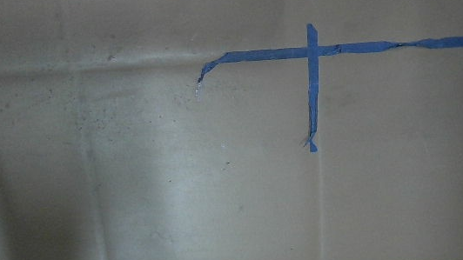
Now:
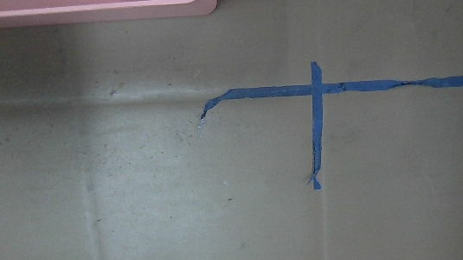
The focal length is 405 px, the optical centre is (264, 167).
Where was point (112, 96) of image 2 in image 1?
[110, 60]
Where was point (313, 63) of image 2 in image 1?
[309, 26]
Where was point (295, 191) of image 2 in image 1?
[292, 154]
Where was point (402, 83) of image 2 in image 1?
[397, 45]
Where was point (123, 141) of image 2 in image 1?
[121, 106]
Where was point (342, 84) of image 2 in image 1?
[337, 46]
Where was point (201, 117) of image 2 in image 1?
[198, 81]
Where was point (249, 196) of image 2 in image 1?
[246, 160]
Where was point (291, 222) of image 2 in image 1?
[288, 184]
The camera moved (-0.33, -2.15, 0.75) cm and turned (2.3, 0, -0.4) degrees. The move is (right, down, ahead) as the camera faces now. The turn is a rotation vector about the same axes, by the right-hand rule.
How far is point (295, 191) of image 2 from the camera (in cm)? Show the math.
Match in image 1: (292, 154)
Lens distortion: small
Without the rotation = (292, 154) rotated by (-2.3, 0, 0.4) degrees = (292, 170)
Disparity in y = 170 - 191 = -21 px
Pixels from centre = 170 - 167 = 3 px
Depth = (focal length * move down - pixels from centre * move ahead) / disparity = (405 * (-2.15) - 3 * 0.75) / (-21) = (-870.75 - 2.25) / (-21) = -873 / (-21) = 41.6 cm
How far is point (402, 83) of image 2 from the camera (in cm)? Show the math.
Match in image 1: (397, 45)
Lens distortion: small
Without the rotation = (397, 45) rotated by (-2.3, 0, 0.4) degrees = (396, 63)
Disparity in y = 63 - 83 = -20 px
Pixels from centre = 63 - 167 = -104 px
Depth = (focal length * move down - pixels from centre * move ahead) / disparity = (405 * (-2.15) - (-104) * 0.75) / (-20) = (-870.75 - (-78)) / (-20) = -792.75 / (-20) = 39.6 cm
